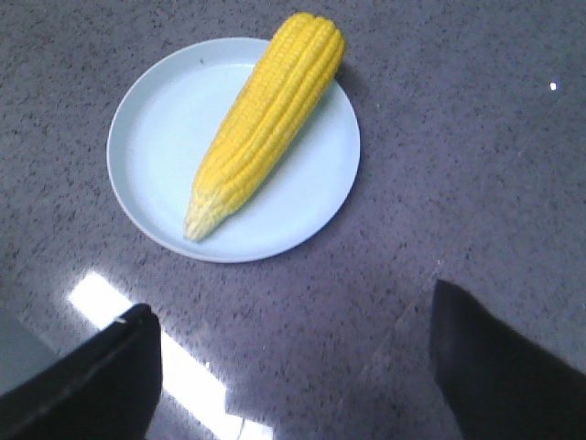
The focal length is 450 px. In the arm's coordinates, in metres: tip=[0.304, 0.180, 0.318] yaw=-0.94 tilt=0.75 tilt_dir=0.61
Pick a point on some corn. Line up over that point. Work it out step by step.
Corn: at (286, 86)
Where the gripper would land: (297, 370)
Offset right in the image ≈ -0.003 m
Offset up in the image ≈ 0.178 m
Image right, in the arm's axes = (cos(yaw), sin(yaw)) = (cos(-0.94), sin(-0.94)) = (0.590, -0.808)
Image up, in the arm's axes = (-sin(yaw), cos(yaw)) = (0.808, 0.590)
Move = offset right × image right + offset up × image up = -0.003 × (0.590, -0.808) + 0.178 × (0.808, 0.590) = (0.142, 0.107) m
Target = tip + move = (0.304, 0.180) + (0.142, 0.107) = (0.446, 0.287) m
Distance to move = √(0.142² + 0.107²) = 0.178 m
Lined up before moving (within 0.02 m)? 0.178 ≥ 0.02, so no
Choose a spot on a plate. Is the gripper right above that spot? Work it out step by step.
Plate: at (169, 115)
Where the gripper would land: (297, 370)
Offset right in the image ≈ -0.096 m
Offset up in the image ≈ 0.190 m
Image right, in the arm's axes = (cos(yaw), sin(yaw)) = (cos(-0.94), sin(-0.94)) = (0.590, -0.808)
Image up, in the arm's axes = (-sin(yaw), cos(yaw)) = (0.808, 0.590)
Move = offset right × image right + offset up × image up = -0.096 × (0.590, -0.808) + 0.190 × (0.808, 0.590) = (0.097, 0.190) m
Target = tip + move = (0.304, 0.180) + (0.097, 0.190) = (0.401, 0.370) m
Distance to move = √(0.097² + 0.190²) = 0.213 m
Lined up (within 0.02 m)? 0.213 ≥ 0.02, so no
